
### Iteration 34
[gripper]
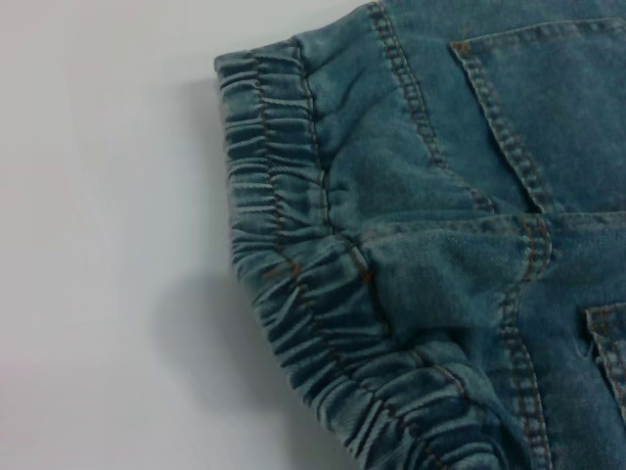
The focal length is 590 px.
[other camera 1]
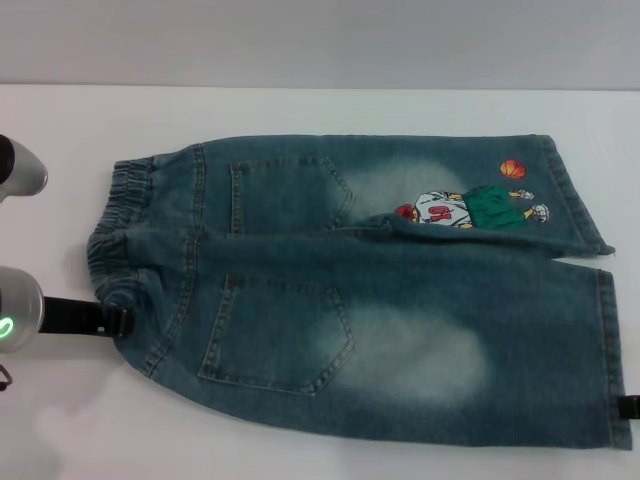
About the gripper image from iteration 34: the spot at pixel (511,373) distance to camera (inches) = 10.4
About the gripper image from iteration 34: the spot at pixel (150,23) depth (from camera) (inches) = 12.9

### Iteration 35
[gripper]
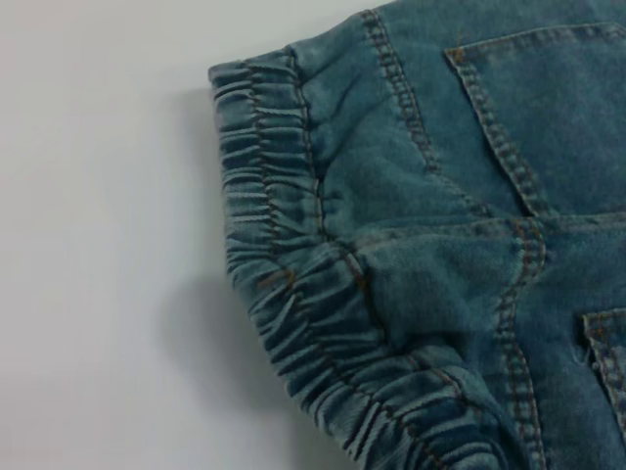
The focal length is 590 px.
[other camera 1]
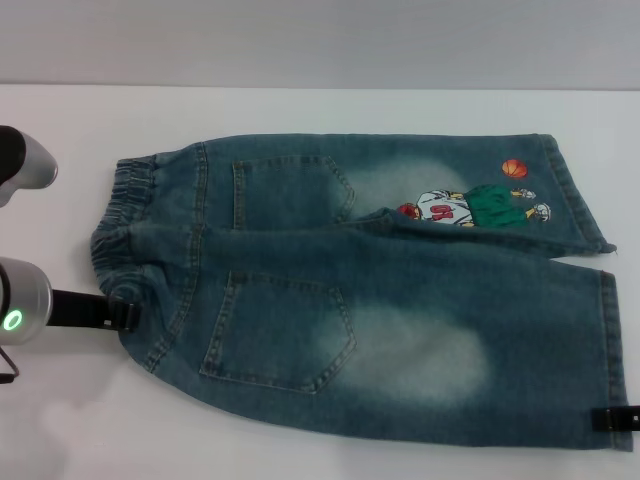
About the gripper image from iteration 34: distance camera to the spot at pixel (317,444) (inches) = 9.6
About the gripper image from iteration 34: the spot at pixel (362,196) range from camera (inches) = 11.1
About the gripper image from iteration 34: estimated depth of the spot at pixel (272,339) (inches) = 9.7
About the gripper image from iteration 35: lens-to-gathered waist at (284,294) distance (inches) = 10.0
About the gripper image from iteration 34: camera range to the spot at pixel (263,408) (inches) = 9.7
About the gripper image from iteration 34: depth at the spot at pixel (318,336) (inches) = 9.7
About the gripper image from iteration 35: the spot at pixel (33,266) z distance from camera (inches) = 10.3
